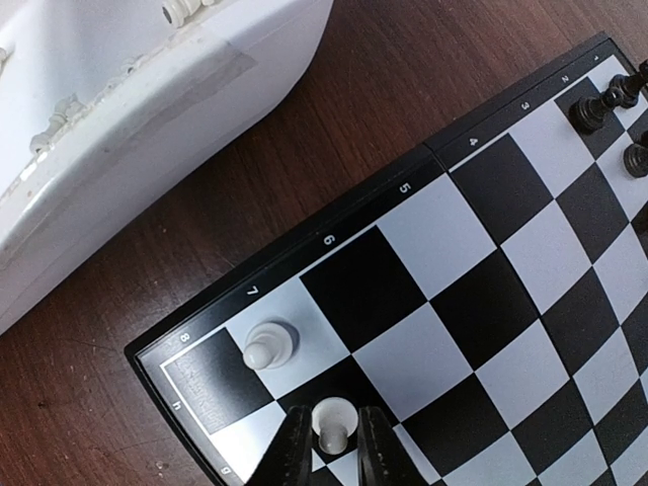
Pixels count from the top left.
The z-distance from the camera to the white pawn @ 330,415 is 104 mm.
